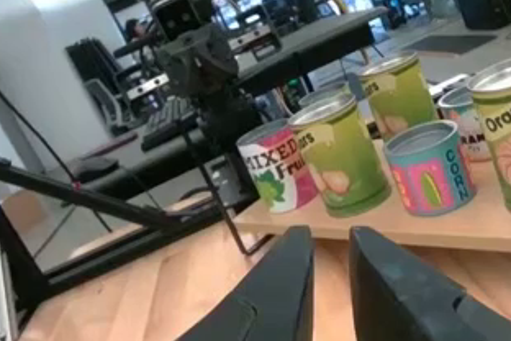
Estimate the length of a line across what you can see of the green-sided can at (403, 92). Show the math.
Actual size ≈ 6.2 cm
Endpoints: (370, 104), (426, 85)
Size in the image = sqrt((426 - 370)^2 + (104 - 85)^2) = 59 px
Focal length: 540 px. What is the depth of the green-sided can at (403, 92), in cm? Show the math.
Distance = focal length * actual size / size in the image = 540 * 6.2 / 59 = 56.7 cm
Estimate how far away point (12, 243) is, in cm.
74.0
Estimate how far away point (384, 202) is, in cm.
49.9
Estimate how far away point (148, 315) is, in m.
0.591
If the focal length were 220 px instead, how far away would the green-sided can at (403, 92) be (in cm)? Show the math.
Distance = focal length * actual size / size in the image = 220 * 6.2 / 59 = 23.1 cm
